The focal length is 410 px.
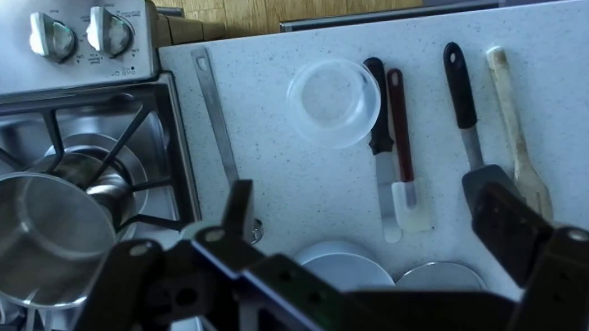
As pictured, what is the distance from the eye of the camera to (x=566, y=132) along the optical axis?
0.603 metres

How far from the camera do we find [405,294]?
97mm

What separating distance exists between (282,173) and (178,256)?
486 millimetres

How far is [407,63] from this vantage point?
1.831 ft

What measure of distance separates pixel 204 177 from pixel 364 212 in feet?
0.803

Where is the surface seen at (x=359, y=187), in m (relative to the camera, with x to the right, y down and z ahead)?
(0.096, 0.032, 0.614)

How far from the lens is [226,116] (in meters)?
0.568

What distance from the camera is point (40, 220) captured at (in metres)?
0.548

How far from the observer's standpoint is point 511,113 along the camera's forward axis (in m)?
0.574

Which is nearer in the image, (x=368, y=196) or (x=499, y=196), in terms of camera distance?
(x=499, y=196)

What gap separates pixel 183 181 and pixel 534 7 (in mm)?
525

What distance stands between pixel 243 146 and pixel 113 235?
20.9cm

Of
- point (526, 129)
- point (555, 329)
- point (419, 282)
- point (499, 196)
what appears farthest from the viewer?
point (419, 282)

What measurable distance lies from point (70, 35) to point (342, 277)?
0.512 metres

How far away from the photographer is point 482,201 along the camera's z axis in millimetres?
157

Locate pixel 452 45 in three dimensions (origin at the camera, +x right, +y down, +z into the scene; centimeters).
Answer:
(20.5, -15.7, 53.7)

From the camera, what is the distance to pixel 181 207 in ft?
1.871

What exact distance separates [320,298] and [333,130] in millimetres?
506

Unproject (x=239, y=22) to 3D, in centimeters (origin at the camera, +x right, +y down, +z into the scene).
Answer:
(-18.9, -49.1, 139.0)

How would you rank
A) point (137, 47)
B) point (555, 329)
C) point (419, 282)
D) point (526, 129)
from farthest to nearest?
point (419, 282), point (526, 129), point (137, 47), point (555, 329)

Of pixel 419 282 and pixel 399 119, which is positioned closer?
pixel 399 119

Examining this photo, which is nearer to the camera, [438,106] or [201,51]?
[201,51]

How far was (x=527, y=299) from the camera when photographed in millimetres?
87
